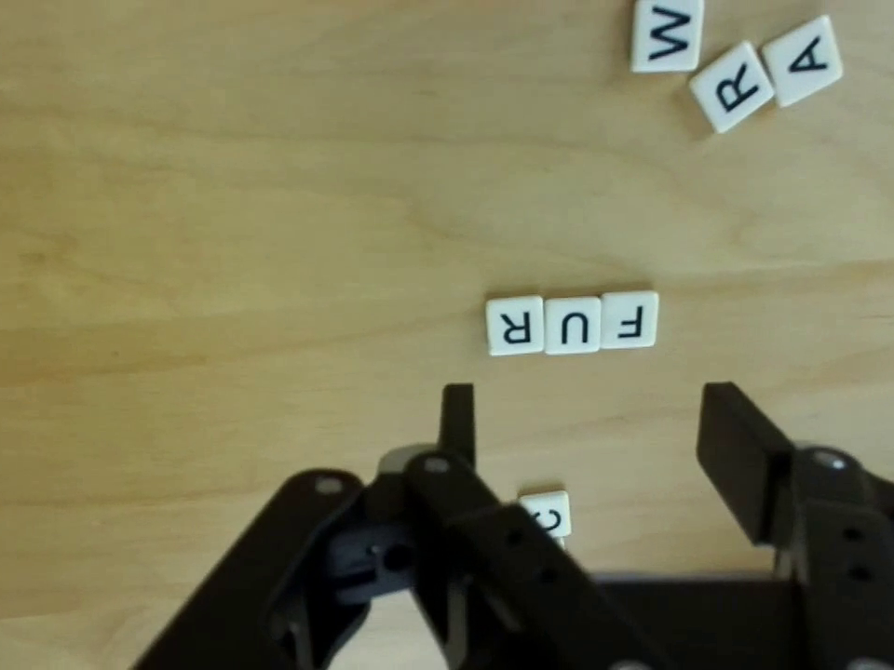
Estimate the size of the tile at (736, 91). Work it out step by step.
Physical size: about 1.9 cm
Edges: (715, 60), (751, 114)
Size in pixels = sqrt((751 - 715)^2 + (114 - 60)^2) = 65 px
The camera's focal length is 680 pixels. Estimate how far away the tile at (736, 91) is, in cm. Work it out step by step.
Distance = focal length * physical size / size in pixels = 680 * 1.9 / 65 = 19.9 cm
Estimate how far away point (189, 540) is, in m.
0.257
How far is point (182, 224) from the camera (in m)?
0.209
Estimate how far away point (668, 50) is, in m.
0.194
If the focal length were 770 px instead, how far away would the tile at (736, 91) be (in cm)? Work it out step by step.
Distance = focal length * physical size / size in pixels = 770 * 1.9 / 65 = 22.5 cm
